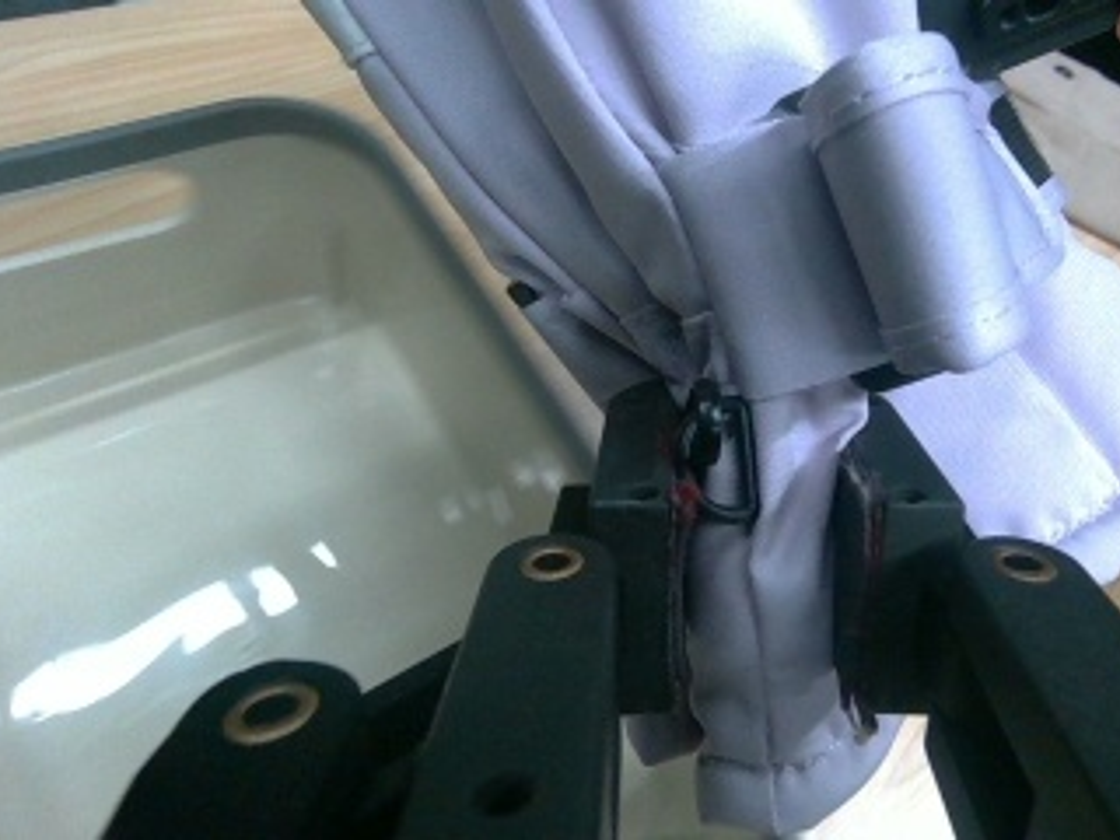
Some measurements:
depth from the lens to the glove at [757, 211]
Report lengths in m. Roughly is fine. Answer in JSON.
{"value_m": 0.08}
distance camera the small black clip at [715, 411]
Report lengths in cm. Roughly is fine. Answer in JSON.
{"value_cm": 9}
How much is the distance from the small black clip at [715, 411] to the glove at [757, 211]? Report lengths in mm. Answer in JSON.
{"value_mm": 22}
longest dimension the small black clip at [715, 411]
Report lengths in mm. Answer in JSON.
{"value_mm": 16}
